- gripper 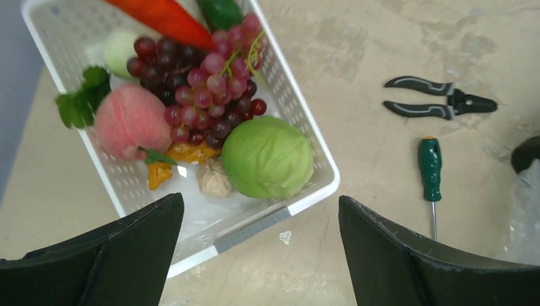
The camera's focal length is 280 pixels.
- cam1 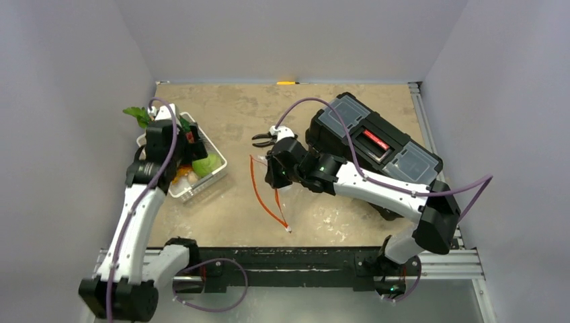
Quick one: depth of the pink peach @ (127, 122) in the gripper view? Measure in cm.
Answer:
25.0
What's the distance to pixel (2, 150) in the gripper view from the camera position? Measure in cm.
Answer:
32.5
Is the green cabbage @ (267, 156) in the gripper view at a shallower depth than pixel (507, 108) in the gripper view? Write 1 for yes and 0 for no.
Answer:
1
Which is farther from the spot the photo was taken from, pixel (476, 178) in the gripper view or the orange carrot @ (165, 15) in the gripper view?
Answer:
pixel (476, 178) in the gripper view
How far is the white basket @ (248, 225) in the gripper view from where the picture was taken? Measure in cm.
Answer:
27.2
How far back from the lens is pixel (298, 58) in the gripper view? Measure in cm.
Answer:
37.5
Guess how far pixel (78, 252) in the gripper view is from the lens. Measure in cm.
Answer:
7.1
